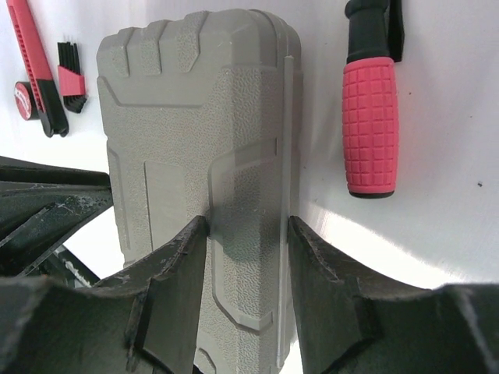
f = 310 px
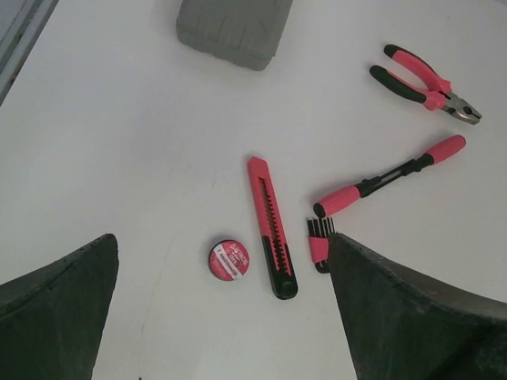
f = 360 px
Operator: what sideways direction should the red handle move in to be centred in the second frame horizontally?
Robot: left
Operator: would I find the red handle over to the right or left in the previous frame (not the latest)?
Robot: right
